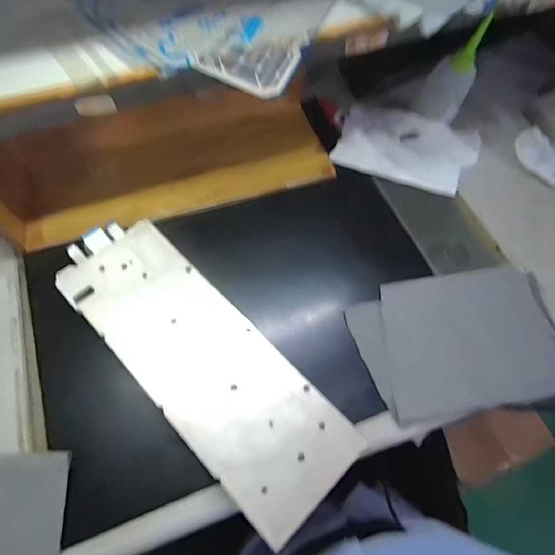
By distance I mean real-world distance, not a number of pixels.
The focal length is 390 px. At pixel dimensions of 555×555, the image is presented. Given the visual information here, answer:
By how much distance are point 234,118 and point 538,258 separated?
492 mm

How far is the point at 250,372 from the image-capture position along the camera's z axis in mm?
403

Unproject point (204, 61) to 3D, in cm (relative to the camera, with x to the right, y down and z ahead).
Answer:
(-7.0, -20.6, 36.9)

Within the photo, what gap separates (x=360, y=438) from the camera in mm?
379

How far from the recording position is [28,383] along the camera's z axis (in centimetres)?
43.0

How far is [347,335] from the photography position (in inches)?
18.26

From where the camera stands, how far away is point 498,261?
532mm

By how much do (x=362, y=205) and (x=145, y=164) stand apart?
0.340 metres

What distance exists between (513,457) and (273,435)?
1.043 m

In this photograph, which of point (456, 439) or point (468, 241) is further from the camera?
point (456, 439)

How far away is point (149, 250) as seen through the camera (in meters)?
0.462

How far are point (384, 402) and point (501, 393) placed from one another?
0.467 ft

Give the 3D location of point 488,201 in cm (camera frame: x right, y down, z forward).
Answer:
(31.2, -11.3, 58.2)

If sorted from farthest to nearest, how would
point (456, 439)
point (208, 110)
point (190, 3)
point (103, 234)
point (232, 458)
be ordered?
point (456, 439) → point (208, 110) → point (103, 234) → point (190, 3) → point (232, 458)

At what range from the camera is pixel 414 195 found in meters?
0.569

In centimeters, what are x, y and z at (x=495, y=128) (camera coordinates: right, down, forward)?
(35.9, -24.6, 64.7)

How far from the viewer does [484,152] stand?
0.621 m

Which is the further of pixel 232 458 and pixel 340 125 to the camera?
pixel 340 125

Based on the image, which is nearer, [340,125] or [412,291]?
[412,291]

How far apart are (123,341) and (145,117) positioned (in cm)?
36.1

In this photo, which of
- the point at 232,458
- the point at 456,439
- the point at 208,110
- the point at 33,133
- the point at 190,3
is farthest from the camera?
the point at 456,439

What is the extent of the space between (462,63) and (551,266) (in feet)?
0.981

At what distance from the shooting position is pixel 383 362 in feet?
1.480
